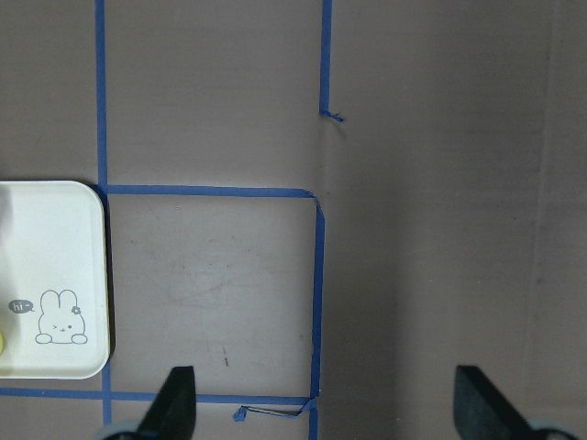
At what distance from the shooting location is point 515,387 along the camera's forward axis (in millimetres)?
487

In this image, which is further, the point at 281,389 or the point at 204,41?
the point at 281,389

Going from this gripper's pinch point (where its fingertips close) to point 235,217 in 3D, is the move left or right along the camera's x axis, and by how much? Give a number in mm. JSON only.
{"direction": "left", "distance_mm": 79}

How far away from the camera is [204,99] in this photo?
18.04 inches

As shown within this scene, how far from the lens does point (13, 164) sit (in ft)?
1.53

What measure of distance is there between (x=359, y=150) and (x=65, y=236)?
33.8 centimetres

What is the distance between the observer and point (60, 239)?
0.47 m

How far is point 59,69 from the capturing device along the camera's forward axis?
0.46 meters

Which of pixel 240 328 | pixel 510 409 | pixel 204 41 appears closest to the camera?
pixel 510 409

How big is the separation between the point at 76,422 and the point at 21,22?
45.3 centimetres

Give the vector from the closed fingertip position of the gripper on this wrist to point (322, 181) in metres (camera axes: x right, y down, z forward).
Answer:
(0.017, -0.102, 0.305)

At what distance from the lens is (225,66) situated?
45.4cm

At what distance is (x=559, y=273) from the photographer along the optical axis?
0.47 metres

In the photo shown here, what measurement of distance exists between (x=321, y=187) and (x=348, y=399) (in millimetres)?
246

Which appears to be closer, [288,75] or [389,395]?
[288,75]

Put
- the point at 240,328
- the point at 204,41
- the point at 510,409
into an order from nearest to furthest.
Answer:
1. the point at 510,409
2. the point at 204,41
3. the point at 240,328

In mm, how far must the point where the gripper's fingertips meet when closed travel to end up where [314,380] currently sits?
352

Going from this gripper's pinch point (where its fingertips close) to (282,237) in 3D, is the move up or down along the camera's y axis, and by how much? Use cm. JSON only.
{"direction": "up", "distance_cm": 4.0}

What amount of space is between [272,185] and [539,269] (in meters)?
0.31

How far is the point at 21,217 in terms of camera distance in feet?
1.55

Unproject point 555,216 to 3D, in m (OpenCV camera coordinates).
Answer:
(0.285, -0.006, 0.467)

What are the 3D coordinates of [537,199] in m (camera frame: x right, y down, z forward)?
(0.264, -0.025, 0.465)

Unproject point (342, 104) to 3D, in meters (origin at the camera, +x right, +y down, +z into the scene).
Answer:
(0.050, -0.126, 0.457)

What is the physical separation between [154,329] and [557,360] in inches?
18.12

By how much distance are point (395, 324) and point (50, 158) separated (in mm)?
425

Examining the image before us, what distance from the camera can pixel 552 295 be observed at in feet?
1.56
